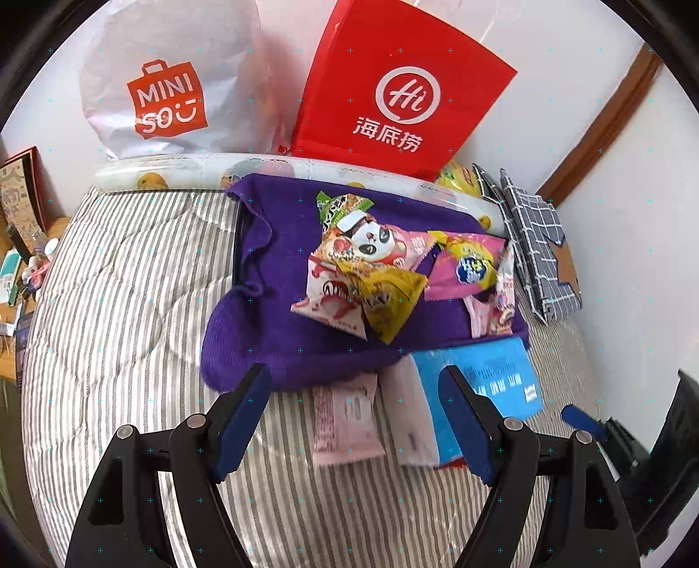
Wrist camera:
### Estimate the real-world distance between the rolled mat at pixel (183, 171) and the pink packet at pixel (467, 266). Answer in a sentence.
The distance of the rolled mat at pixel (183, 171) from the pink packet at pixel (467, 266) is about 330 millimeters.

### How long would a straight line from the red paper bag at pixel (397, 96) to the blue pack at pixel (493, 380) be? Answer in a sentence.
Between the red paper bag at pixel (397, 96) and the blue pack at pixel (493, 380), the distance is 329 millimeters.

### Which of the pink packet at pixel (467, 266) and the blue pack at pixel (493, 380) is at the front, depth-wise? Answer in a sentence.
Out of the pink packet at pixel (467, 266) and the blue pack at pixel (493, 380), closest to the camera is the blue pack.

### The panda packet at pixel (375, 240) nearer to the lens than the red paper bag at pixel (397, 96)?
yes

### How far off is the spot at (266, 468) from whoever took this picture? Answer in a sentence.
Looking through the camera, the spot at (266, 468) is about 160 millimeters away.

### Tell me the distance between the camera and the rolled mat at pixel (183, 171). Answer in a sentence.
The camera depth at the rolled mat at pixel (183, 171) is 227 millimeters.

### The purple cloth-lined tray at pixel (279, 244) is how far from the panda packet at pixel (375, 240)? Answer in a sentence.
Measured in 3D, the distance from the panda packet at pixel (375, 240) to the purple cloth-lined tray at pixel (279, 244) is 101 millimeters.

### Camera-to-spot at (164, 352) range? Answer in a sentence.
In camera coordinates, the spot at (164, 352) has a depth of 173 millimeters.

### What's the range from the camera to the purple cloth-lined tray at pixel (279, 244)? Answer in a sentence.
The purple cloth-lined tray at pixel (279, 244) appears at a camera distance of 261 millimeters.

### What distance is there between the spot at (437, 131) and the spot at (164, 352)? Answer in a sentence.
Measured point to point, the spot at (437, 131) and the spot at (164, 352) are 404 millimeters apart.

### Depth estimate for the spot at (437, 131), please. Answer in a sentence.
From the viewpoint of this photo, the spot at (437, 131) is 307 millimeters away.

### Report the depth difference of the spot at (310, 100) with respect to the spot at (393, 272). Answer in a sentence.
The range offset of the spot at (310, 100) beyond the spot at (393, 272) is 48 millimeters.

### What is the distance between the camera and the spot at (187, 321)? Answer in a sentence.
The distance from the camera to the spot at (187, 321) is 194 millimeters.

